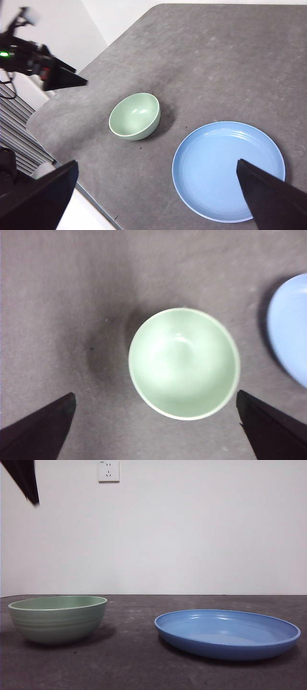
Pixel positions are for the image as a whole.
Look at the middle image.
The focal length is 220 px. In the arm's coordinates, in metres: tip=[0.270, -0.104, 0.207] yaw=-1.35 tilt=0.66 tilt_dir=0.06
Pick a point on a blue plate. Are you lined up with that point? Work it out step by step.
Blue plate: at (293, 326)
Spot straight below the gripper: (142, 405)
Offset right in the picture ≈ 0.238 m
Offset up in the picture ≈ 0.121 m
Picture right, in the arm's axes = (cos(yaw), sin(yaw)) = (cos(-1.35), sin(-1.35)) = (0.219, -0.976)
Picture up, in the arm's axes = (-sin(yaw), cos(yaw)) = (0.976, 0.219)
Move = offset right × picture right + offset up × picture up = 0.238 × (0.219, -0.976) + 0.121 × (0.976, 0.219) = (0.170, -0.206) m
New position = tip + move = (0.270, -0.104) + (0.170, -0.206) = (0.440, -0.310) m
Length of the move = √(0.170² + (-0.206)²) = 0.267 m
Lined up (within 0.02 m)? 0.267 ≥ 0.02, so no
